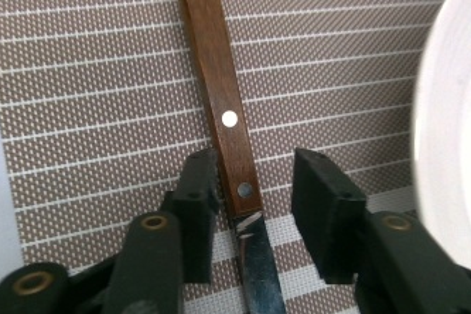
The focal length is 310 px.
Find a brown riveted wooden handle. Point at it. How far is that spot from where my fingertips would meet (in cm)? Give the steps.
Where the fingertips would meet: at (251, 175), depth ≈ 11.2 cm
Brown riveted wooden handle: at (211, 27), depth ≈ 11.8 cm
Forward = object depth - fingertip depth = 11.8 - 11.2 = 0.6 cm
Right of the fingertips ≈ -1.5 cm
Down from the fingertips ≈ -5.7 cm
Straight-line distance = √(forward² + right² + down²) = √(0.6² + (-1.5)² + (-5.7)²) = 5.9 cm
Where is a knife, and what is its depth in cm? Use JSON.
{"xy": [215, 53], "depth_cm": 11.8}
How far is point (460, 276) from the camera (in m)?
0.05
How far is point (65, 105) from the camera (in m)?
0.12
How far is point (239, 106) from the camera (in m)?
0.12
